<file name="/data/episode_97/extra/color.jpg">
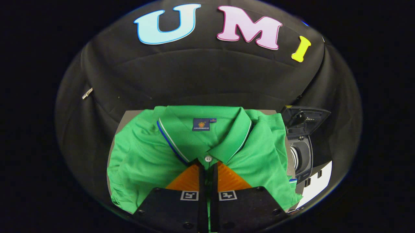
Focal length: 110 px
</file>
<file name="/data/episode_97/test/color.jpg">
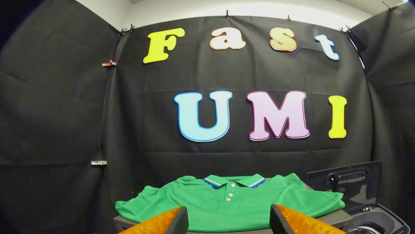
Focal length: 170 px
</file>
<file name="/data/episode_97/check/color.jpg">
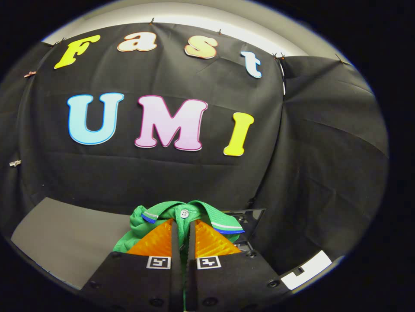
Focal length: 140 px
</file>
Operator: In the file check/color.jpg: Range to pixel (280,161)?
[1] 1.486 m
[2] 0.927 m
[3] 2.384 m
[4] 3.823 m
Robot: [2]
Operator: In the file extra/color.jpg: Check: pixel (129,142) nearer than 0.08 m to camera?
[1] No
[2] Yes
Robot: [1]
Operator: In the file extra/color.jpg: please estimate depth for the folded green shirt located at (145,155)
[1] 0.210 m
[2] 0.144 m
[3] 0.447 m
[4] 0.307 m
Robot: [2]
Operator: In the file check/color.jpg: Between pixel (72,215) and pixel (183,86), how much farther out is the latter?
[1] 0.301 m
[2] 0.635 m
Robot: [1]
